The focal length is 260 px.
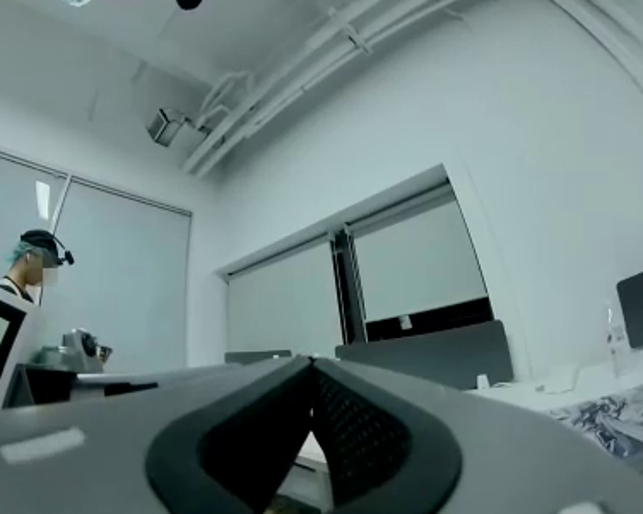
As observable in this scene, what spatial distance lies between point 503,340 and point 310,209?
129.9 centimetres

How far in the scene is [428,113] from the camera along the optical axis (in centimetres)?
123.7

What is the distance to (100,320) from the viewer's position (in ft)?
5.029

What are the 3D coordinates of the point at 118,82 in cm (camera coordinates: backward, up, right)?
(-189.6, 177.7, -212.1)

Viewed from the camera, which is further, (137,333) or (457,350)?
(137,333)

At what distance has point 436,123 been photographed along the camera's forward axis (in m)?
1.200

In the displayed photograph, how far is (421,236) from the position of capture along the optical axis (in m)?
1.367

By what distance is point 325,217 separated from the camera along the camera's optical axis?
1.585 meters

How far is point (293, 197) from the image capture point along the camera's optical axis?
1823mm

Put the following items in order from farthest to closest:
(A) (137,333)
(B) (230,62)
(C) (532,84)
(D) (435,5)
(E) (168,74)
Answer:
(E) (168,74), (B) (230,62), (A) (137,333), (D) (435,5), (C) (532,84)

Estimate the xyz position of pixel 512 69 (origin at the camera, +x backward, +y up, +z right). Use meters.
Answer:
(-0.944, 0.942, 0.992)

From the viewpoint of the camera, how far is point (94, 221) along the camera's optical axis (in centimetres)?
163.9

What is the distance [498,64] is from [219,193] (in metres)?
2.644

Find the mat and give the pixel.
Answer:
(626,414)

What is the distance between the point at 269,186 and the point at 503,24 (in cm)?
199.2

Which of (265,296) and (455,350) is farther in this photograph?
(265,296)

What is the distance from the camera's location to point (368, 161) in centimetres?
144.5

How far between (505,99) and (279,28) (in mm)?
1976
